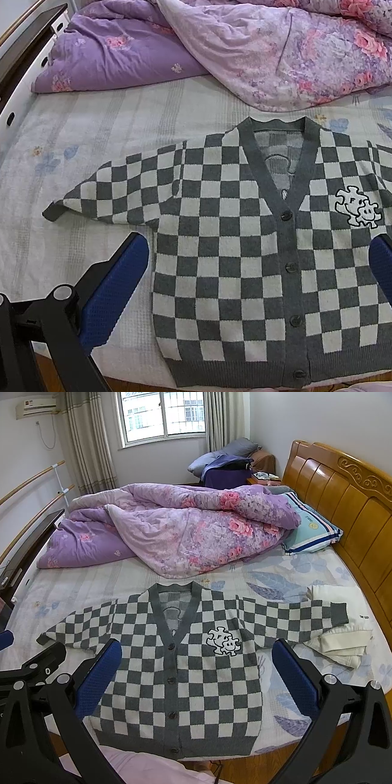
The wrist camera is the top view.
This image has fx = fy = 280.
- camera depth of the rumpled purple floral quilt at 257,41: 0.749 m
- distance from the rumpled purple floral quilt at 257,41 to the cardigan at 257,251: 0.635 m
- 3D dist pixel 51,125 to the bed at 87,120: 0.168 m
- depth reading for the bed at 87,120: 0.871 m
